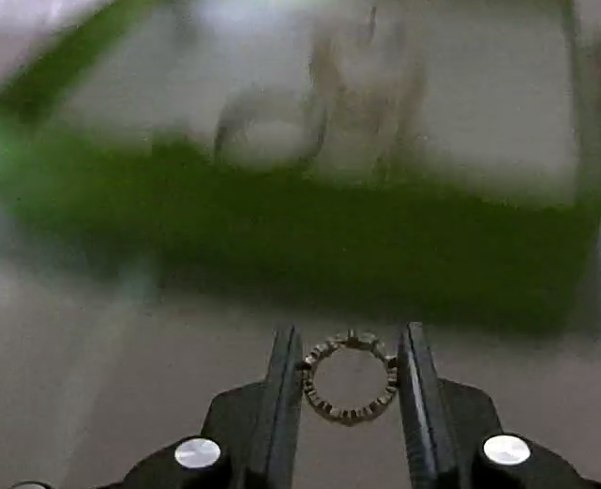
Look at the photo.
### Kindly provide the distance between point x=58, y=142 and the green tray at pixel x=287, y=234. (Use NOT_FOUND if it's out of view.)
10.1 cm

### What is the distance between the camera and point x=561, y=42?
28.9 cm

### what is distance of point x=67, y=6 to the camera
51.8 cm

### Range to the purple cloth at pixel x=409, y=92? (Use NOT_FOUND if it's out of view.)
NOT_FOUND

